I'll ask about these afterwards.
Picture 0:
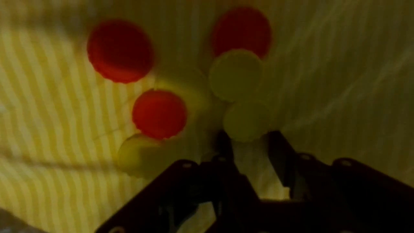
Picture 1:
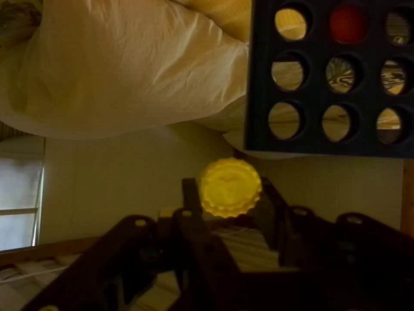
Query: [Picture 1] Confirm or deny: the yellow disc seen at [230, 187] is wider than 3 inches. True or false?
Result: false
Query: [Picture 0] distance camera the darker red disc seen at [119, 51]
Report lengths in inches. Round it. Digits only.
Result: 5
